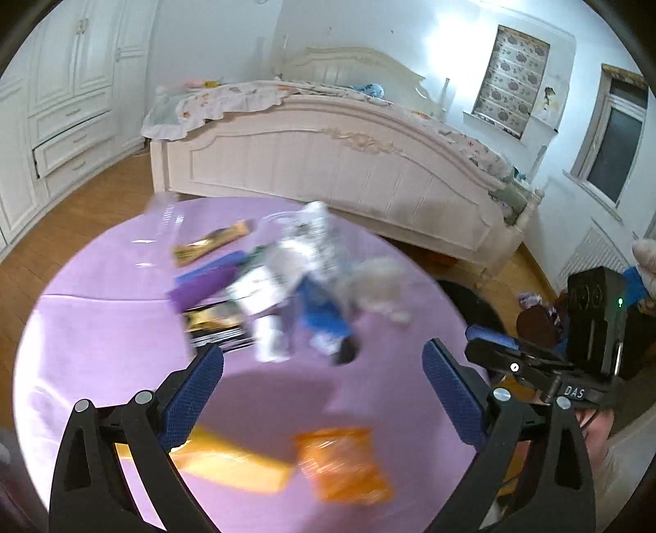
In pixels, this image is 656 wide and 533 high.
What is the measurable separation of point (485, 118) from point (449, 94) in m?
0.496

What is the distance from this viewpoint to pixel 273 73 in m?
2.175

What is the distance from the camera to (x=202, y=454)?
0.460ft

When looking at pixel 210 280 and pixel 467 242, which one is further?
pixel 467 242

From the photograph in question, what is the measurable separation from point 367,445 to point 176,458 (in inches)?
6.14

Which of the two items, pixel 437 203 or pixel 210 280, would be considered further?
pixel 437 203

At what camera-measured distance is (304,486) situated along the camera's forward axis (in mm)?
141

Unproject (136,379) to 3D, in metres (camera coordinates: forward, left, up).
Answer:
(0.164, 0.164, -0.093)

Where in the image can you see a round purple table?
[102, 335]

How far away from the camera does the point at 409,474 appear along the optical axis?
158mm

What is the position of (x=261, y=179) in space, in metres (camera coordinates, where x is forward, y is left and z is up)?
(1.039, 0.269, 0.421)

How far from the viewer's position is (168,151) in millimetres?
925

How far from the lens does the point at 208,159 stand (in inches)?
38.22

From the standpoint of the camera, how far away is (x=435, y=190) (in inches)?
38.44

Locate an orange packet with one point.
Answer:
(344, 463)

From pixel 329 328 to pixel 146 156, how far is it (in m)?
2.410

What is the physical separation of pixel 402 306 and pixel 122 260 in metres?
0.357

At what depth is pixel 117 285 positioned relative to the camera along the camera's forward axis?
0.220 metres

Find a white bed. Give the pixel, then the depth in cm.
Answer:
(328, 163), 96.3 cm

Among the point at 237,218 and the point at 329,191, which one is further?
the point at 329,191
